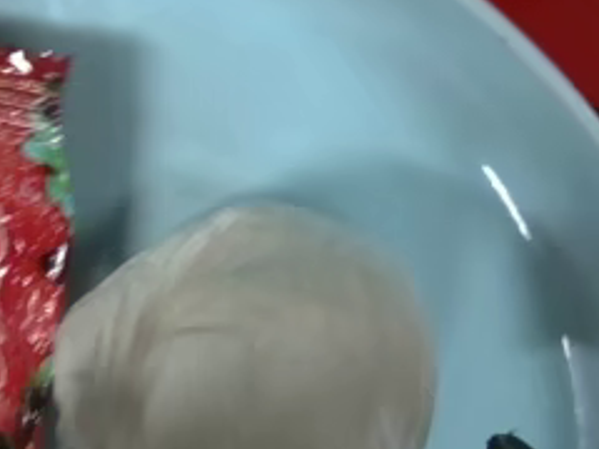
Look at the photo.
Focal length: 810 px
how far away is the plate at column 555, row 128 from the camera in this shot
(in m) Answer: I'd estimate 0.087 meters.
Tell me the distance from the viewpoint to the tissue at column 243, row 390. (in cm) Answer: About 10.2 centimeters from the camera.
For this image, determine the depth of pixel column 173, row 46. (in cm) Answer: 9.8 centimeters, roughly.
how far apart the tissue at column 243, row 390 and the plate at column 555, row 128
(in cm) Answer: They're about 4.9 centimeters apart.
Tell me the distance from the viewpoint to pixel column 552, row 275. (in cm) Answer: 10.2 centimeters.
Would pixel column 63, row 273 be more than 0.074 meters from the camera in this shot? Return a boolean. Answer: true
